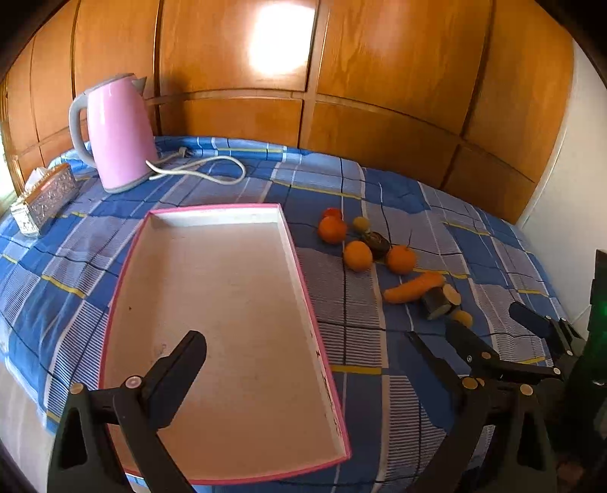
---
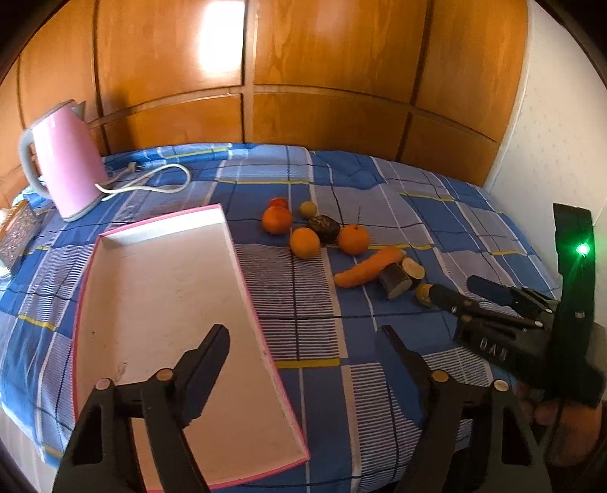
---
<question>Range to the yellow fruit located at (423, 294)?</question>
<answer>0.238 m</answer>
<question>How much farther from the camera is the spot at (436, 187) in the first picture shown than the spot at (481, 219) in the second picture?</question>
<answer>0.116 m</answer>
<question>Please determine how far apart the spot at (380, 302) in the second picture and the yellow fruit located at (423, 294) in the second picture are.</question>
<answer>0.053 m</answer>
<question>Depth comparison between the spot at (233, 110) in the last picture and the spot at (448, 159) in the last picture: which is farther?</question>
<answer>the spot at (448, 159) in the last picture</answer>
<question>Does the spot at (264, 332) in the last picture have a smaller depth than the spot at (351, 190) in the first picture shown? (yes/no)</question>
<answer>yes</answer>
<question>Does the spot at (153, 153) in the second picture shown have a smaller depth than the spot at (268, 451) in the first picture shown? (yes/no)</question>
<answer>no</answer>
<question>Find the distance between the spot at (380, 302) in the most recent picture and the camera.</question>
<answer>0.243 m</answer>
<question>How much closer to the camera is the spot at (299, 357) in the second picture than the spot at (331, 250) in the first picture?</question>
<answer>0.111 m</answer>
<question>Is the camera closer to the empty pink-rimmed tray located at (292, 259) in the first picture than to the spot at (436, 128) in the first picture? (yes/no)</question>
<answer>yes</answer>
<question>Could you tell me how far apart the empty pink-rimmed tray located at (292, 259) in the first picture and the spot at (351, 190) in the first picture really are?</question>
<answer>0.239 m</answer>
